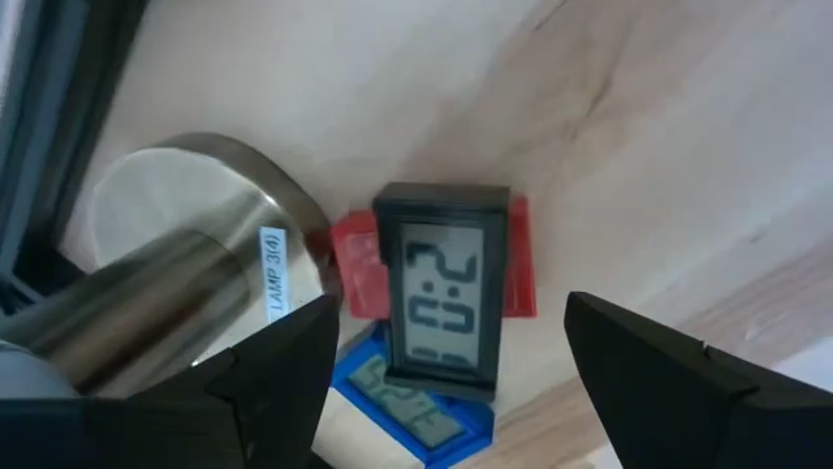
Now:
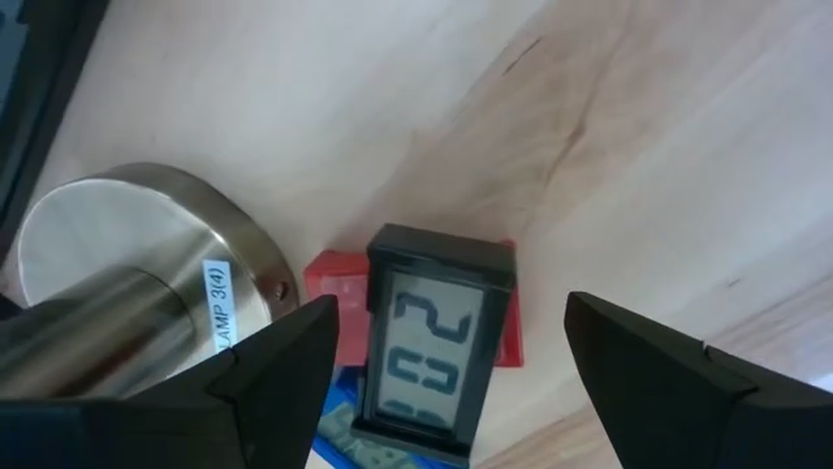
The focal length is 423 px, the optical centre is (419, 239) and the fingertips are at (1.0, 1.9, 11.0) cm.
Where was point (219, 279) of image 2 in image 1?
[274, 245]
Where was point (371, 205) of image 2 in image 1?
[402, 166]
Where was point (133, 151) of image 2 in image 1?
[187, 122]
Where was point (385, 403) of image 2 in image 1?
[412, 350]
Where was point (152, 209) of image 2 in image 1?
[208, 174]
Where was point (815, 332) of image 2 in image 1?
out of view
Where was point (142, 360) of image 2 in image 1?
[200, 318]
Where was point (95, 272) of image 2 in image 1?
[160, 235]
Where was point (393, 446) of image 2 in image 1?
[424, 388]
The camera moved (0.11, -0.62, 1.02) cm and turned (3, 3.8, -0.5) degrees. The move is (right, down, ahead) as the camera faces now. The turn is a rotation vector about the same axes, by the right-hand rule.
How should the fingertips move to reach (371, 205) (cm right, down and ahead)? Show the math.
Same point in image 1: (402, 166)
Lens distortion: small
Corrected for the turn = (402, 166) rotated by (-3, -3.8, 0.5) degrees = (375, 188)
Parallax in y = 188 - 205 = -17 px
Pixels from centre = 188 - 239 = -51 px
Depth = (focal length · move down - pixels from centre · move ahead) / parallax = (423 · (-0.62) - (-51) · 1.02) / (-17) = (-262.26 - (-52.02)) / (-17) = -210.24 / (-17) = 12.4 cm
Right of the camera = (x - centre x) · depth / focal length = (371 - 419) · 12.4 / 423 = -1.4 cm
Down from the camera = (y - centre y) · depth / focal length = (205 - 239) · 12.4 / 423 = -1.0 cm
Offset = (right, down, depth) - fingertips = (-1.4, -1.0, 12.4) - (1.0, 1.9, 11.0) = (-2.4, -2.9, 1.4) cm
Is that point where the fingertips would close? no
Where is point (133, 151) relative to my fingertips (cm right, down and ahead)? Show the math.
Same point in image 1: (187, 122)
Lens distortion: small, but the point shifts too little to triangulate reliably
Depth ≈ 14.4 cm
Right of the camera ≈ -9.9 cm
Down from the camera ≈ -3.0 cm
Offset = (right, down, depth) - fingertips = (-9.9, -3.0, 14.4) - (1.0, 1.9, 11.0) = (-10.9, -4.9, 3.4) cm
Is that point where the fingertips would close? no
